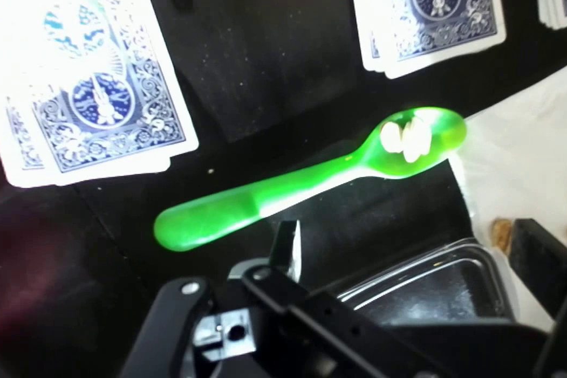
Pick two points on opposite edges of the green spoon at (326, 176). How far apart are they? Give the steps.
Real size ~ 15.9 cm
Edge pixels: (163, 245), (463, 119)
Size in the image = sqrt((463 - 163)**2 + (245 - 119)**2) = 325 px
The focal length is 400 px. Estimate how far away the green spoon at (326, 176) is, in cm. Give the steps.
Depth = focal length * real size / size in the image = 400 * 15.9 / 325 = 19.6 cm
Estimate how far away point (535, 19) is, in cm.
20.5
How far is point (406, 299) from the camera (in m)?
0.230
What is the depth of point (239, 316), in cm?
11.2
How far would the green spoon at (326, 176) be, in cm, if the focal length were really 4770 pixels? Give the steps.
Depth = focal length * real size / size in the image = 4770 * 15.9 / 325 = 233.4 cm
